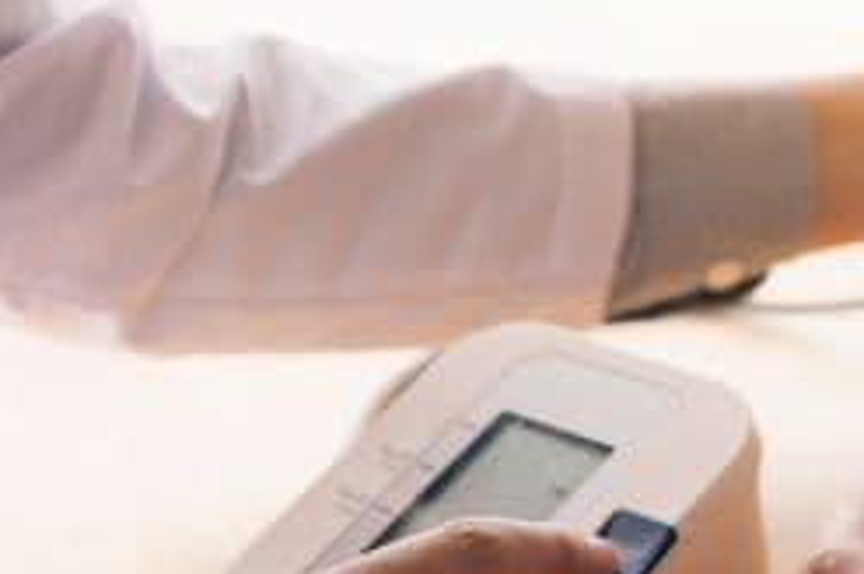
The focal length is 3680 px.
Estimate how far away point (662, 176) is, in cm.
132.9
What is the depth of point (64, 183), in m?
1.252
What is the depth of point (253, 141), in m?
1.278
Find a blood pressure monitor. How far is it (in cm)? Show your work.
Location: (568, 477)
Opposite edges: (351, 449), (764, 547)
Apparent size = √((764 − 351)² + (547 − 449)²) = 424 px
True size ≈ 12.9 cm
Depth = focal length × true size / apparent size = 3680 × 12.9 / 424 = 112.0 cm
